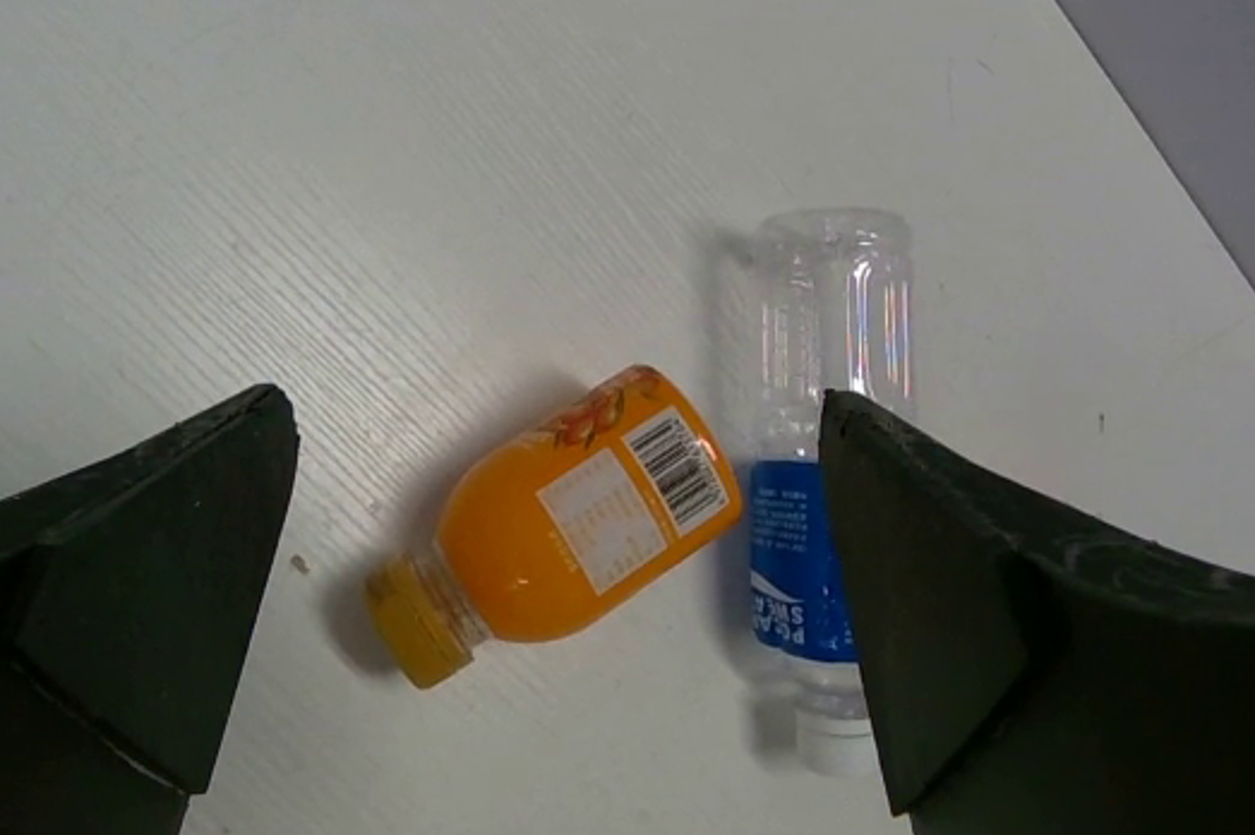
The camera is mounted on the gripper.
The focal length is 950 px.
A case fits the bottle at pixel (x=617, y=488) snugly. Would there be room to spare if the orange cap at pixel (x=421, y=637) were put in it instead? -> yes
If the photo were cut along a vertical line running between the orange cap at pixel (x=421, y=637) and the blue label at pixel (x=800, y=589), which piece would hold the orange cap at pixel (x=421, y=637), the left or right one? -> left
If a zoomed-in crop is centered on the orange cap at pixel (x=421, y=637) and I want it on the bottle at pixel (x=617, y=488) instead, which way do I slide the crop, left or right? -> right
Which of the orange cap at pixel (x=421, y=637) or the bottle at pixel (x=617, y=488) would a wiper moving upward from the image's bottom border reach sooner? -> the orange cap
